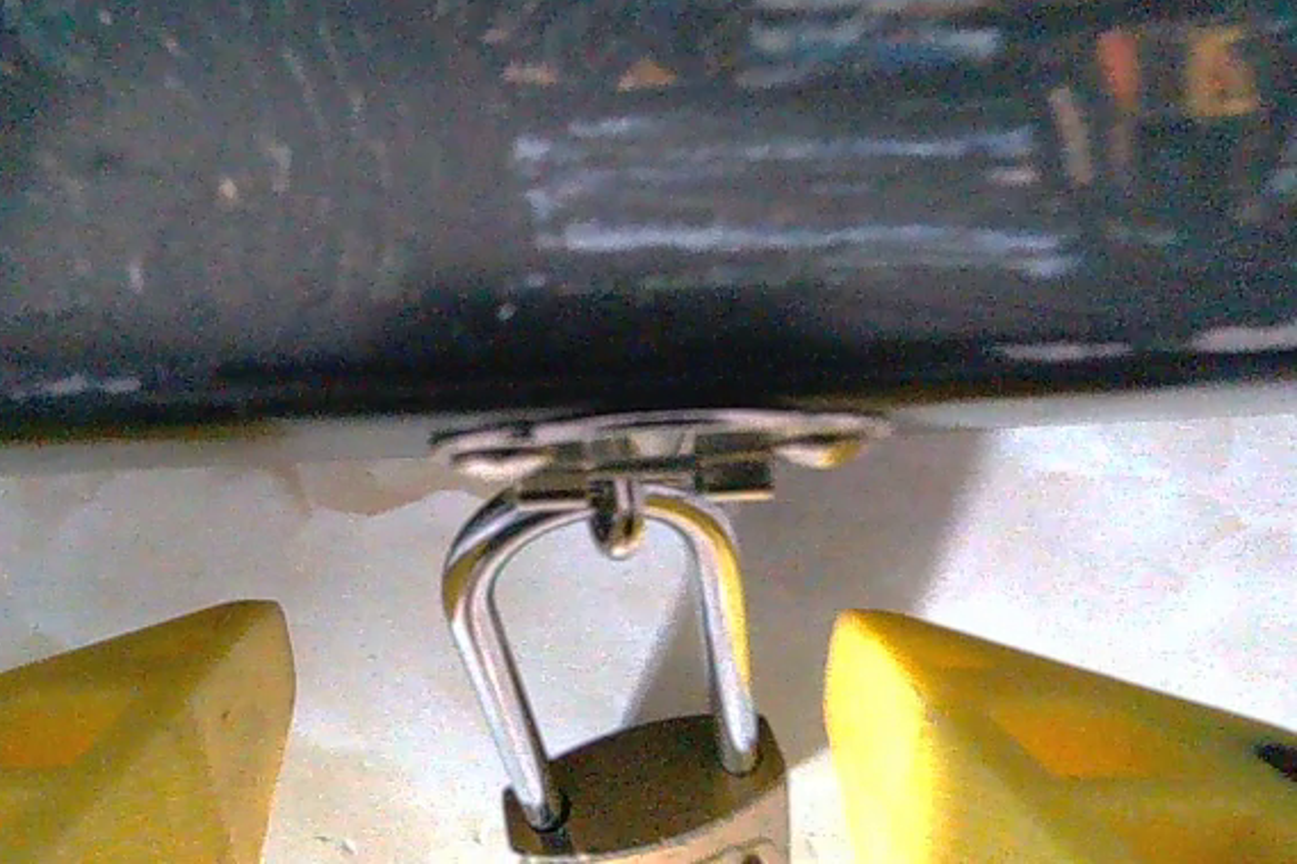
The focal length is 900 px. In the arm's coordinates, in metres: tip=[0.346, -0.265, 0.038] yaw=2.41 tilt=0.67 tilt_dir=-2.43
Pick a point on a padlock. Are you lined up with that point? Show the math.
Padlock: at (641, 783)
Going straight down, the gripper lands at: (540, 623)
Offset right in the picture: about 0.009 m
Offset up in the picture: about -0.012 m
Picture right, in the arm's axes = (cos(yaw), sin(yaw)) = (cos(2.41), sin(2.41)) = (-0.744, 0.668)
Picture up, in the arm's axes = (-sin(yaw), cos(yaw)) = (-0.668, -0.744)
Move = offset right * picture right + offset up * picture up = 0.009 * (-0.744, 0.668) + (-0.012) * (-0.668, -0.744) = (0.001, 0.015) m
Target = tip + move = (0.346, -0.265) + (0.001, 0.015) = (0.347, -0.250) m
Distance to move = sqrt(0.001^2 + 0.015^2) = 0.015 m
Lined up (within 0.02 m)? 0.015 < 0.02, so yes
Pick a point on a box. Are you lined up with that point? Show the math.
Box: at (523, 67)
Going straight down, the gripper lands at: (540, 623)
Offset right in the picture: about -0.009 m
Offset up in the picture: about 0.034 m
Picture right, in the arm's axes = (cos(yaw), sin(yaw)) = (cos(2.41), sin(2.41)) = (-0.744, 0.668)
Picture up, in the arm's axes = (-sin(yaw), cos(yaw)) = (-0.668, -0.744)
Move = offset right * picture right + offset up * picture up = -0.009 * (-0.744, 0.668) + 0.034 * (-0.668, -0.744) = (-0.016, -0.031) m
Target = tip + move = (0.346, -0.265) + (-0.016, -0.031) = (0.330, -0.296) m
Distance to move = sqrt((-0.016)^2 + (-0.031)^2) = 0.035 m
Lined up (within 0.02 m)? 0.035 >= 0.02, so no
